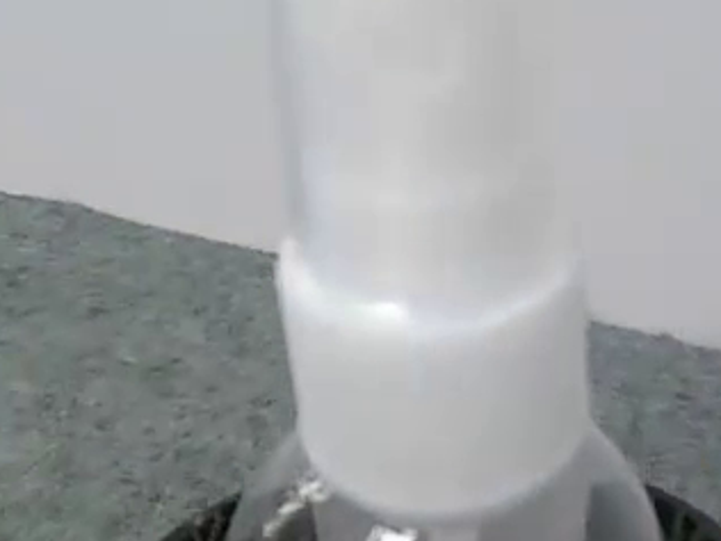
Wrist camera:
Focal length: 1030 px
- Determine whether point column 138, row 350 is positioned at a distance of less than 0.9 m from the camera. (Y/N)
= Y
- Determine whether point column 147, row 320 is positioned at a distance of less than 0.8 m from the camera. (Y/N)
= Y
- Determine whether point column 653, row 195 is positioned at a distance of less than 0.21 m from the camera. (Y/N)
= N
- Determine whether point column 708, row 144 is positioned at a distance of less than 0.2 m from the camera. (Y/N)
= N
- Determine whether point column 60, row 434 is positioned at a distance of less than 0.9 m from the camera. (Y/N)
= Y
